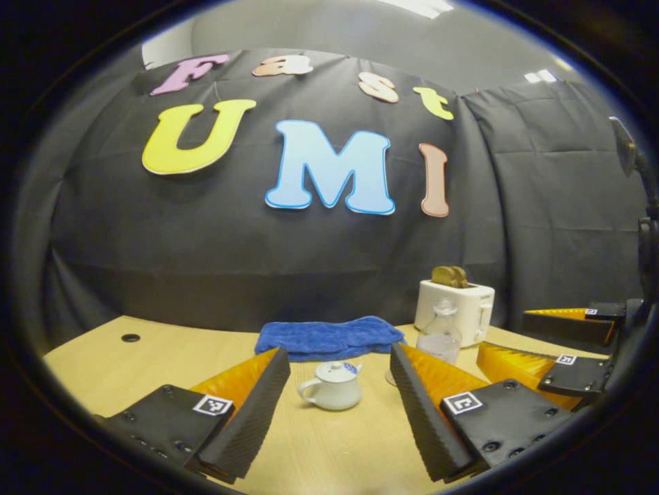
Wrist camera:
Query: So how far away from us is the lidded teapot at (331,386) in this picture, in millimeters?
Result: approximately 250 millimeters
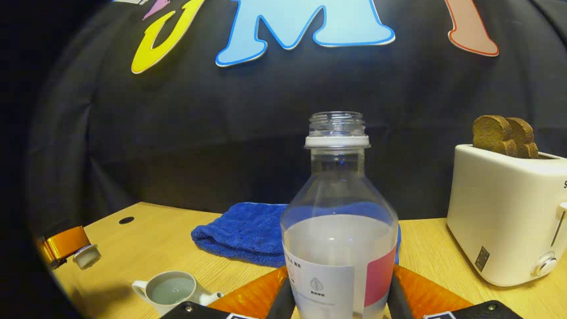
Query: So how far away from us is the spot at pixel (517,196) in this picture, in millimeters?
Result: approximately 100 millimeters
